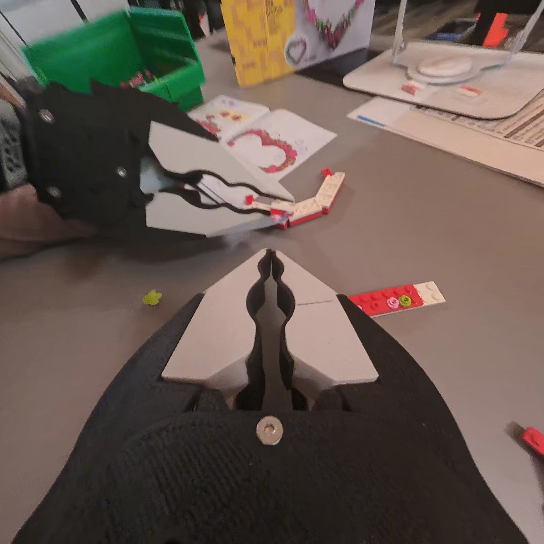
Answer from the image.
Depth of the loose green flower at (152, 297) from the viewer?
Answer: 7.7 in.
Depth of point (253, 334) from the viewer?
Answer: 3.1 in.
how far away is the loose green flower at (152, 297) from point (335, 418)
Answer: 7.3 in.
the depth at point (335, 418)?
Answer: 2.0 in.
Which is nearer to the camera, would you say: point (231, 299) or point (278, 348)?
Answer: Point (231, 299).
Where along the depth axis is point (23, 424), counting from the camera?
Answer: 6.3 in.
